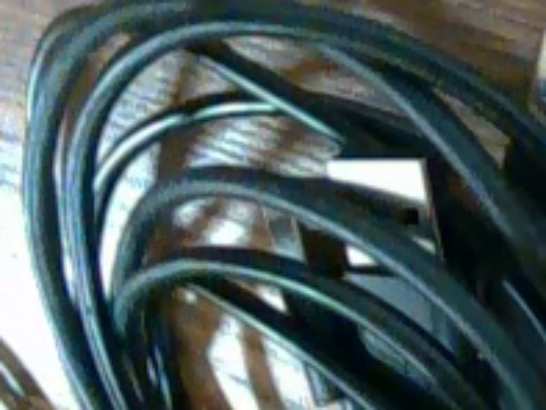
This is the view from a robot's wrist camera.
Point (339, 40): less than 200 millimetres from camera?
yes

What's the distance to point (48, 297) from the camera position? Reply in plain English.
Seen from the camera, point (48, 297) lies at a depth of 144 millimetres.

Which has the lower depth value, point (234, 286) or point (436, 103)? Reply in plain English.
Comparing point (234, 286) with point (436, 103), the nearer to the camera is point (436, 103).

